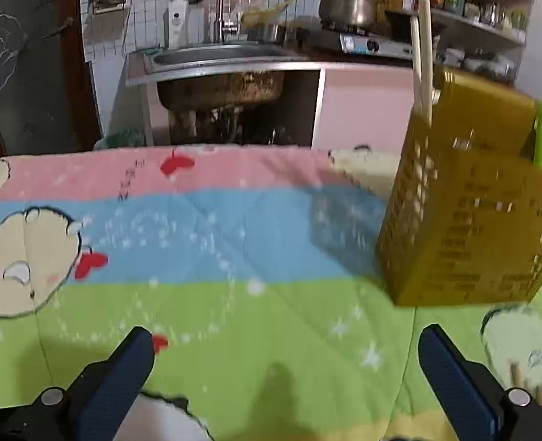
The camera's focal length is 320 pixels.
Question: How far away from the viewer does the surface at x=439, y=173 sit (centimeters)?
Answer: About 17.1 cm.

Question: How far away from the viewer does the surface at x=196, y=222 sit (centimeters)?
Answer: About 28.3 cm.

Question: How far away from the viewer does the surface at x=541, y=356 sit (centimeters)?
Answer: About 17.5 cm.

